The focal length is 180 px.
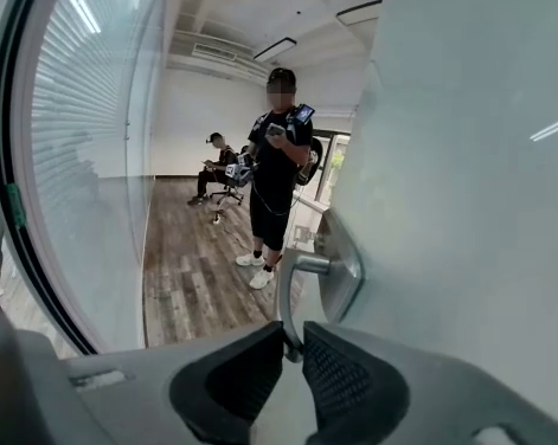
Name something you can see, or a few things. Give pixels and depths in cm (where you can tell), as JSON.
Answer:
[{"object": "frosted glass door", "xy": [504, 166]}, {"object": "curved glass partition", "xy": [90, 142]}, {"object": "door handle", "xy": [288, 289]}, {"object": "seated person", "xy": [217, 171], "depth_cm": 296.7}]

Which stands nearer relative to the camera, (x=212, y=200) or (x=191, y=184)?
(x=212, y=200)

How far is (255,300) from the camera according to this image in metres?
1.356

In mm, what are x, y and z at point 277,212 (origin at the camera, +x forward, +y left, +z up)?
(1339, 9, 76)

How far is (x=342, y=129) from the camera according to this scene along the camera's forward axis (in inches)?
126.93

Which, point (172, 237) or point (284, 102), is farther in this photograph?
point (172, 237)

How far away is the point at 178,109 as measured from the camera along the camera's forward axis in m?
3.448

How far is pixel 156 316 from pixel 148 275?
461mm

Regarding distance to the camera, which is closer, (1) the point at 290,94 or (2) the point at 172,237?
(1) the point at 290,94

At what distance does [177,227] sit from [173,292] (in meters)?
1.101

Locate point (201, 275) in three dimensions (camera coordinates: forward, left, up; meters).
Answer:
(1.493, 0.686, -0.460)

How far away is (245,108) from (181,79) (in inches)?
65.89

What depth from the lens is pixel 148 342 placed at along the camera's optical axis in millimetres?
830

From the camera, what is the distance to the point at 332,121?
340.5 cm

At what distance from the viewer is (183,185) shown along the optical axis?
3.750 meters

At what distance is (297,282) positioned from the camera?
1.620 metres

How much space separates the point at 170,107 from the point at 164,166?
1.339 metres

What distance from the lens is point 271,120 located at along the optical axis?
1.145 metres
